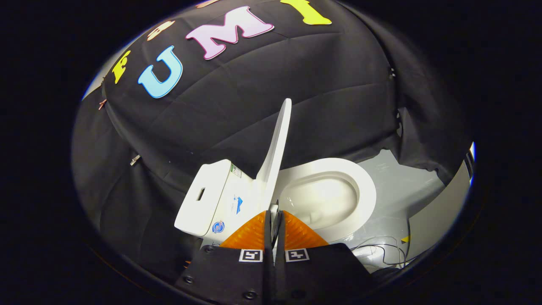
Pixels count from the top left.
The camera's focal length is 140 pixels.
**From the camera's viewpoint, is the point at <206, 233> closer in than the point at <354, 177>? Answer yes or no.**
yes

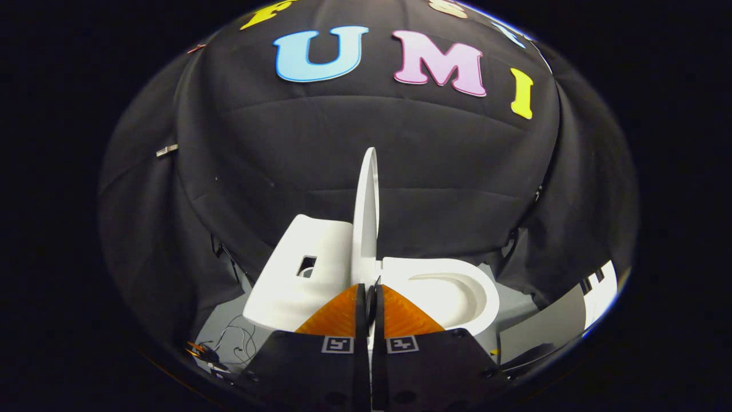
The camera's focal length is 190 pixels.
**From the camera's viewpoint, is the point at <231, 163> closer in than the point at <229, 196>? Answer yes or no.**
yes

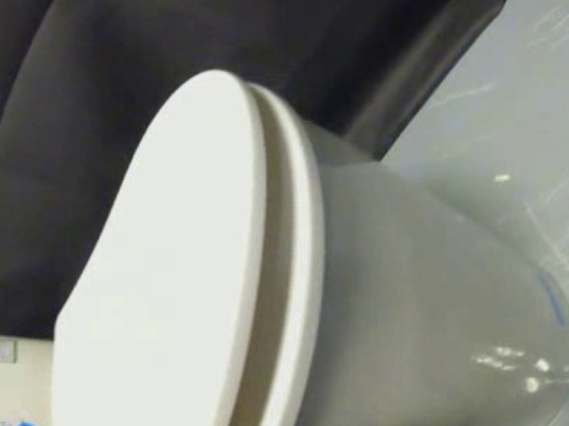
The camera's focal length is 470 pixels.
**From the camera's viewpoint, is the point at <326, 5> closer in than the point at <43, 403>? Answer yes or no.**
no

